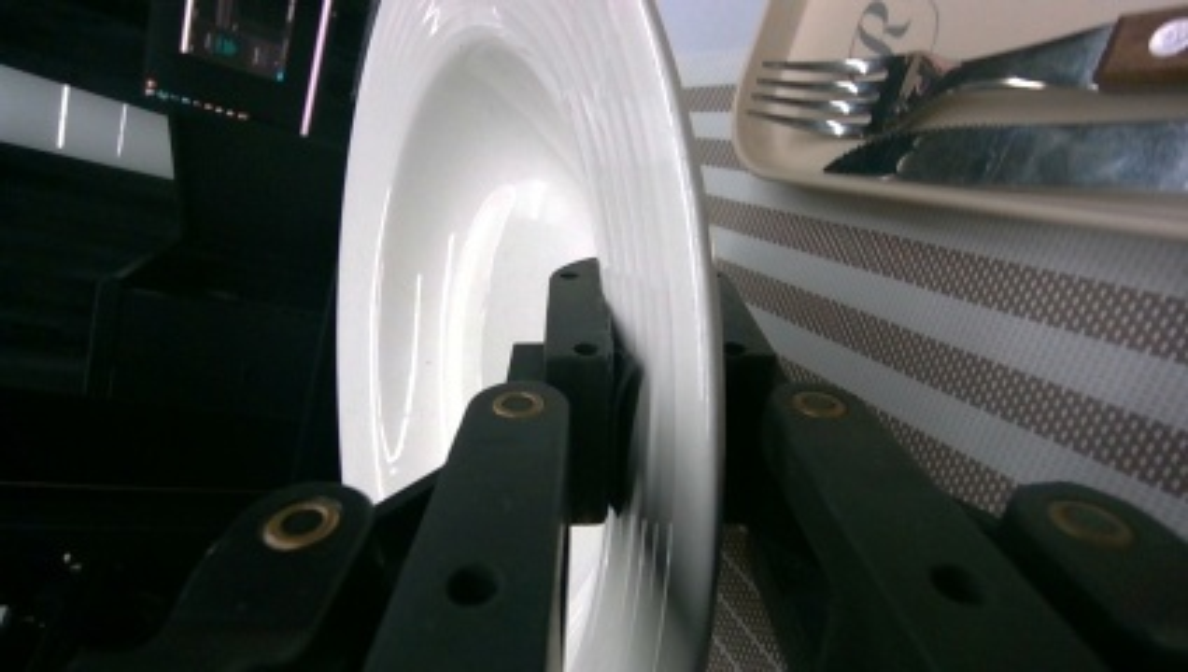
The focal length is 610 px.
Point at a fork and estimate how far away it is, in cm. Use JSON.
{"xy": [853, 96], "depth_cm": 18.7}
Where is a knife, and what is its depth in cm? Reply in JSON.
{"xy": [1119, 155], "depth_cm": 12.1}
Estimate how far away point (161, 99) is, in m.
1.43
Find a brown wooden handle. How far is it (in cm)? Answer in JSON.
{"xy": [1144, 60], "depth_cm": 10.8}
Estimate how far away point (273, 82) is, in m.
1.48
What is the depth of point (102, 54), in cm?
171.1
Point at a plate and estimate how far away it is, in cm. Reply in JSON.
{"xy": [813, 29], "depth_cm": 20.8}
